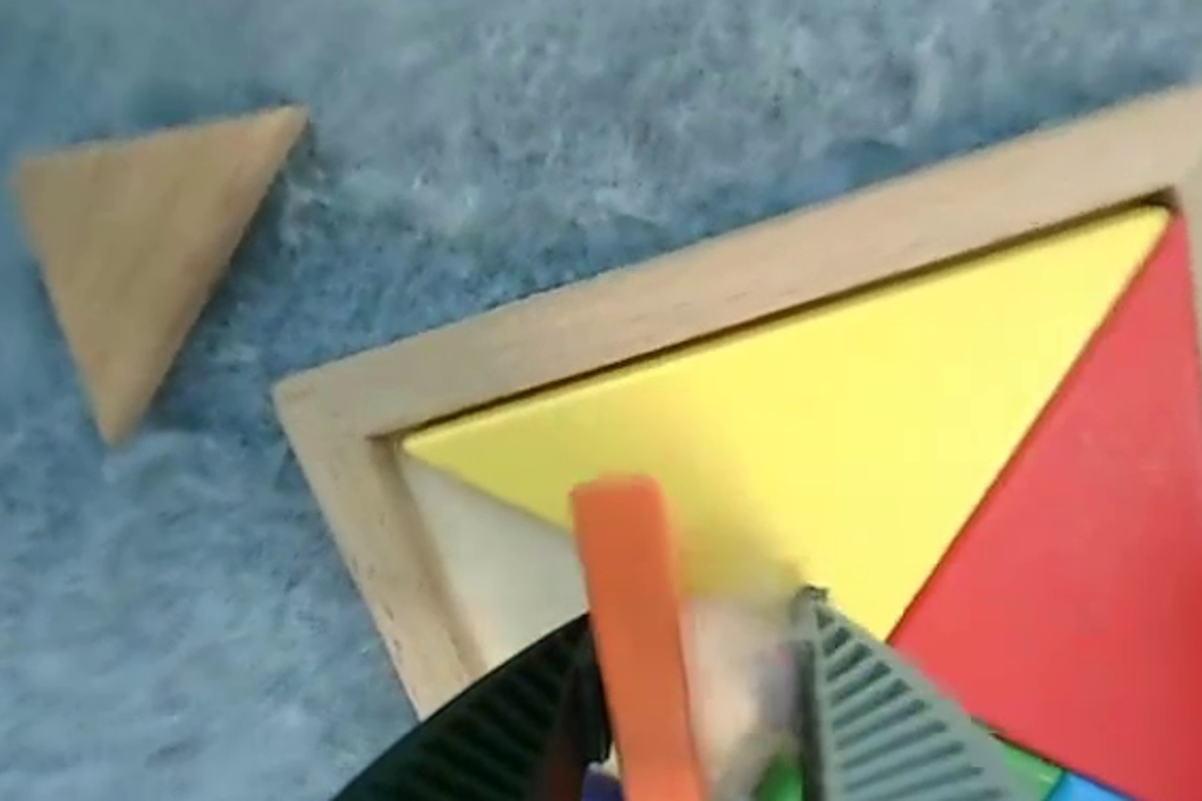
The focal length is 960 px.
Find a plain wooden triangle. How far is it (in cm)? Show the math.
Pixel: (138, 234)
Endpoints: (20, 168), (217, 281)
Apparent size = sqrt((217 - 20)**2 + (281 - 168)**2) = 227 px
Actual size ~ 2.6 cm
Distance from the camera = focal length * actual size / apparent size = 960 * 2.6 / 227 = 11.0 cm
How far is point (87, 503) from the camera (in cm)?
13.4
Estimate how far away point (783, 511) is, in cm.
12.6
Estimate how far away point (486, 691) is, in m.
0.110
